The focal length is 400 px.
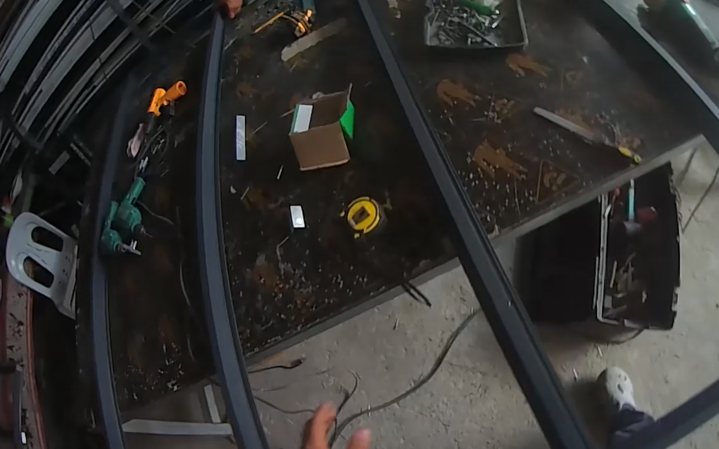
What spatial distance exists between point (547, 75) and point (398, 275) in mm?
499

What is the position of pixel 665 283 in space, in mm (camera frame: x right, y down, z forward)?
(882, 183, 917)

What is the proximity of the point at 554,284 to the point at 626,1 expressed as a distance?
0.89 meters

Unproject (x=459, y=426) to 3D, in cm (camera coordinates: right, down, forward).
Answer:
(28.7, 67.2, 118.0)

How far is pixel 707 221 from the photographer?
3.391ft

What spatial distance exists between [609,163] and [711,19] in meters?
0.58

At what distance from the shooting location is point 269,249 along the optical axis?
2.643 ft

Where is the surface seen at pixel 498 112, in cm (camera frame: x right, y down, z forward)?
(26.0, -22.0, 72.0)

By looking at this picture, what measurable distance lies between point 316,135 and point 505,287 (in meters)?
0.47

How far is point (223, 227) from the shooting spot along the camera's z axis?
2.897ft

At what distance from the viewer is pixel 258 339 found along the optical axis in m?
0.73

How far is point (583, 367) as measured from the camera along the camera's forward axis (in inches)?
42.87

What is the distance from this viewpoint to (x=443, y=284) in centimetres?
136.1

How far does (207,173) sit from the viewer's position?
3.065 ft

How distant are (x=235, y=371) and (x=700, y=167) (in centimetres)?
164.9

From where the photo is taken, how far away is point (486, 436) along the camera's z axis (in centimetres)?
114.2

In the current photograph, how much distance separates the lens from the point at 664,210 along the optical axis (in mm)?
993
